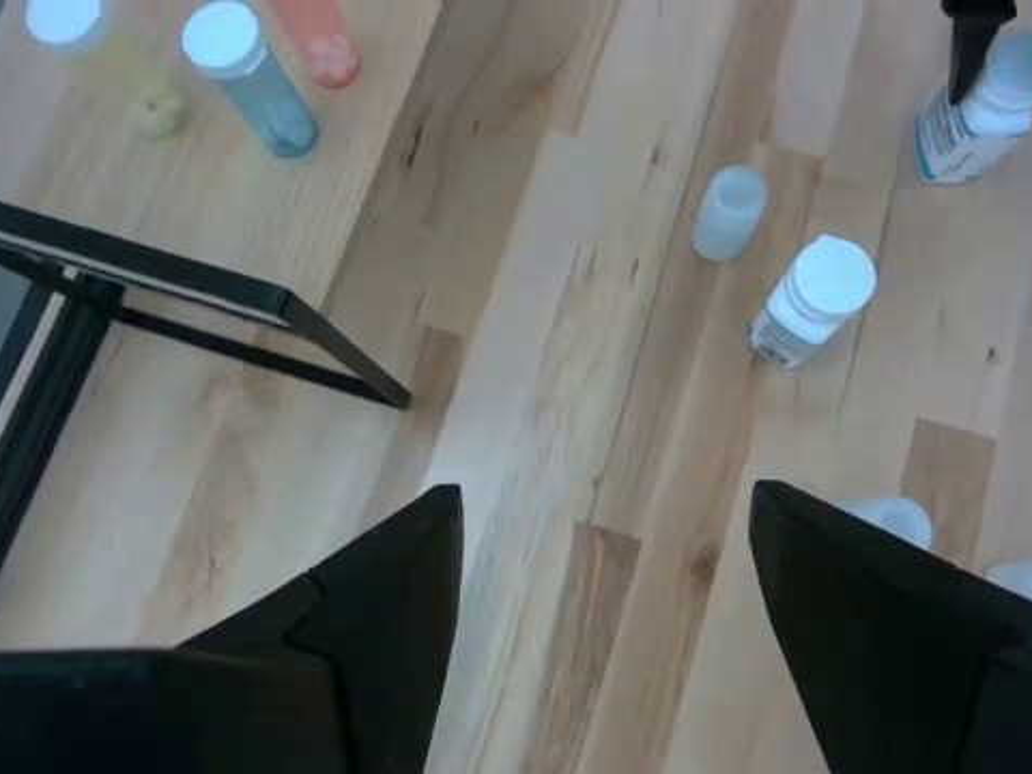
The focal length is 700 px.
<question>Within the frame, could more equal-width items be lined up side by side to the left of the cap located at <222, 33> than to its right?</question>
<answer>No</answer>
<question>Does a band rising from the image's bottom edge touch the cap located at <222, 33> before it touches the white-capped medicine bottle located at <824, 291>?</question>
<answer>No</answer>
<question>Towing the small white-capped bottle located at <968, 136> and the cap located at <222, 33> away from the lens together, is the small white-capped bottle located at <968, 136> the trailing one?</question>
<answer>No</answer>
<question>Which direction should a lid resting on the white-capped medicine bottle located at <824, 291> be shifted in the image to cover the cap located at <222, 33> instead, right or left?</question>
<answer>Left</answer>
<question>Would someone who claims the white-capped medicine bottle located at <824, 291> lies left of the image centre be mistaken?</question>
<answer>Yes</answer>
